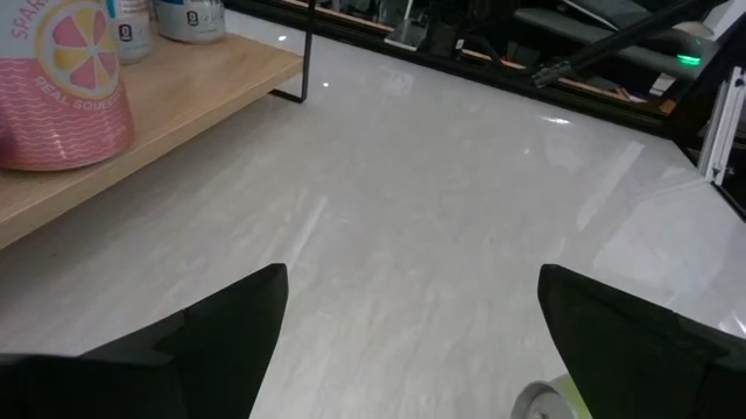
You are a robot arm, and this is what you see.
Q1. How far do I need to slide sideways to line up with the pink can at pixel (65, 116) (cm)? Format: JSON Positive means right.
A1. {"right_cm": -14.3}

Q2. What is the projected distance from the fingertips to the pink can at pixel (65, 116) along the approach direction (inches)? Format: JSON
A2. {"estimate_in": 2.6}

